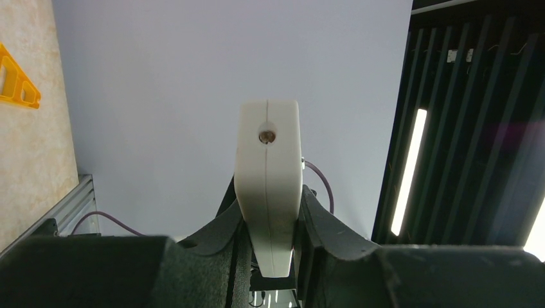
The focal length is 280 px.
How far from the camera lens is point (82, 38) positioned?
0.675 meters

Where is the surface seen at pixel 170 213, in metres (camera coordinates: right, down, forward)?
(-0.334, 0.186, 0.868)

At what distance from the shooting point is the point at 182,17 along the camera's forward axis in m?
0.707

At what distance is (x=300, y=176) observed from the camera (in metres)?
0.083

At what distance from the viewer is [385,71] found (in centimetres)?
85.7

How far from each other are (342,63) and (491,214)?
1.698m

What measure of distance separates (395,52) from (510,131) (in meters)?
1.361

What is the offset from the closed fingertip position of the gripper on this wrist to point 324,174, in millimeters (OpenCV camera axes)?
(159, 48, 780)

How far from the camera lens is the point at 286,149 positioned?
3.25 inches

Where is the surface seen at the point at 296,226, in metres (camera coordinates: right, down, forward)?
(0.008, 0.029, 0.112)

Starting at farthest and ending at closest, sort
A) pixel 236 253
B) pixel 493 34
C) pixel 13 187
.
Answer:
pixel 493 34, pixel 13 187, pixel 236 253

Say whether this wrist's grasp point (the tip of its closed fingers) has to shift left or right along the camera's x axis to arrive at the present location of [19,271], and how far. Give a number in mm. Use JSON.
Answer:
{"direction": "left", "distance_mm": 29}

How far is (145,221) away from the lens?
86.0 centimetres

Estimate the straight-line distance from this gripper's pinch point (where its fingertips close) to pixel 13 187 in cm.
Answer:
57.3

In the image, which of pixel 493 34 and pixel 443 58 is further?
pixel 443 58

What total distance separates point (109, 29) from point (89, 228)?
1.772 ft

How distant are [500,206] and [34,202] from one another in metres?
2.214

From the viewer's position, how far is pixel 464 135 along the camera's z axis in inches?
77.76

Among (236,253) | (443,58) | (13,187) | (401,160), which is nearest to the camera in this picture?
(236,253)

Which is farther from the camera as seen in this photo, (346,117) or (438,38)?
(438,38)

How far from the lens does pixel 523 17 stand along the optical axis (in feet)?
5.313

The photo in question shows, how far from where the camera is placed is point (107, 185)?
805 mm

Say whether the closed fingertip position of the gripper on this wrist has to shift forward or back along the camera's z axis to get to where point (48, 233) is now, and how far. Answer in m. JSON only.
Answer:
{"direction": "forward", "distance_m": 0.416}

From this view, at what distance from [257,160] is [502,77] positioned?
7.310ft

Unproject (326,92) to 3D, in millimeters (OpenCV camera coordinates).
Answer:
(148, -188, 840)

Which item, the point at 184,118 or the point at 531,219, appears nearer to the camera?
the point at 184,118

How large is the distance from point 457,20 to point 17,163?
2573 millimetres
